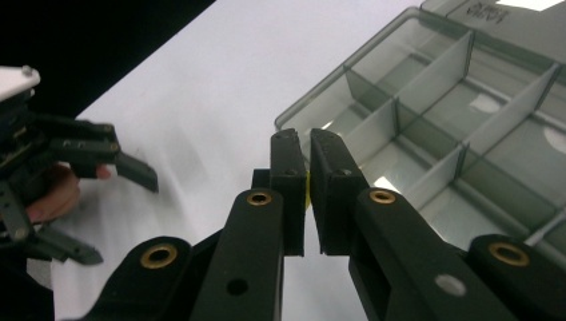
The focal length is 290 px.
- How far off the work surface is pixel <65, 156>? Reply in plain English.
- It's 7.8cm up.
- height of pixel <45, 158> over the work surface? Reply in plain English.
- It's 8.5cm up.
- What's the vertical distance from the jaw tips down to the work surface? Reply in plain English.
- I'd estimate 9.5cm.
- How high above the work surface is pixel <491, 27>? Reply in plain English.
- Its height is 0.0cm.
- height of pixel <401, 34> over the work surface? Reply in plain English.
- It's 2.8cm up.
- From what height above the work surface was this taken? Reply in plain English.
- It's 19.3cm up.
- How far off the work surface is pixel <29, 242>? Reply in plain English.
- Its height is 8.4cm.
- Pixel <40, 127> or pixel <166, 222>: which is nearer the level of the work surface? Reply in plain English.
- Pixel <166, 222> is lower.
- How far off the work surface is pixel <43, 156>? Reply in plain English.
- It's 8.7cm up.
